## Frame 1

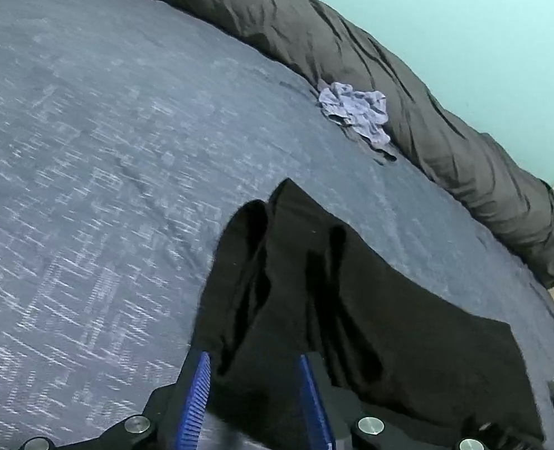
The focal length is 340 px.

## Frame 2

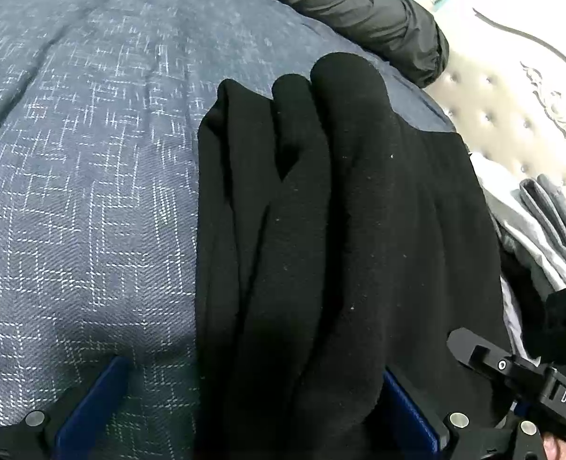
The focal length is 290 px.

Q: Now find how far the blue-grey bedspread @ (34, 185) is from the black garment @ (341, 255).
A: Around 0.124 m
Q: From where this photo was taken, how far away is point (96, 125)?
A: Around 0.119 m
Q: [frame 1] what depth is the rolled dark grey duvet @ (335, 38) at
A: Around 0.747 m
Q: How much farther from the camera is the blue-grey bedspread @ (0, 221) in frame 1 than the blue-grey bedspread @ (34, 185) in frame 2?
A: 0.063 m
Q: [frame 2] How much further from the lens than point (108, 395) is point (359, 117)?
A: Around 0.041 m
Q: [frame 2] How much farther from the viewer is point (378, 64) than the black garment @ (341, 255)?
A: Around 0.612 m
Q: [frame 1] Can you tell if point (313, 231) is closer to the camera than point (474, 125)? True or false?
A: True
